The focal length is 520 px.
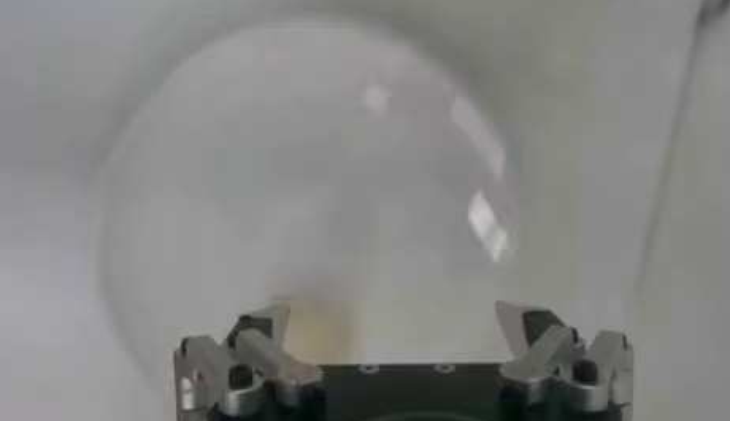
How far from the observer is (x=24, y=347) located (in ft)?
1.173

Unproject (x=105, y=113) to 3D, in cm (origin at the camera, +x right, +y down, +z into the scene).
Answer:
(-17.8, -6.6, 35.7)

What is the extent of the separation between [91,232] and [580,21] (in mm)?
424

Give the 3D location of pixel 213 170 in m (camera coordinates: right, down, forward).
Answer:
(-0.108, -0.029, 0.375)

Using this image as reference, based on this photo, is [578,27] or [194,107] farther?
[578,27]

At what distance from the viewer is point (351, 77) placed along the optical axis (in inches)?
15.00

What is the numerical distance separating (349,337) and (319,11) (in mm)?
251

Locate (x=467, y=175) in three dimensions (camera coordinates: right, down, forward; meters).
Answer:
(0.082, -0.028, 0.421)

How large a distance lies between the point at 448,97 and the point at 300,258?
167mm

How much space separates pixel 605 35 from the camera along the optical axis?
1.485ft

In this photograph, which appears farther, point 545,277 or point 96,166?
point 545,277

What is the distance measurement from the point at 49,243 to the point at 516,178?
14.07 inches

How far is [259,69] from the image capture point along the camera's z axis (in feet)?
1.196

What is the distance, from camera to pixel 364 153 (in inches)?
15.86

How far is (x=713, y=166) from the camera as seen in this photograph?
0.482 m

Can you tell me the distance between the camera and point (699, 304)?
482 millimetres

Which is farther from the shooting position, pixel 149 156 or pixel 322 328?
pixel 322 328

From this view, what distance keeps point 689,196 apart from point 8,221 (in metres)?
0.556

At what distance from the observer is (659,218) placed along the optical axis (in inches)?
19.09

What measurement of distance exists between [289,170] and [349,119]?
0.195 ft

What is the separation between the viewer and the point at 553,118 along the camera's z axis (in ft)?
1.468
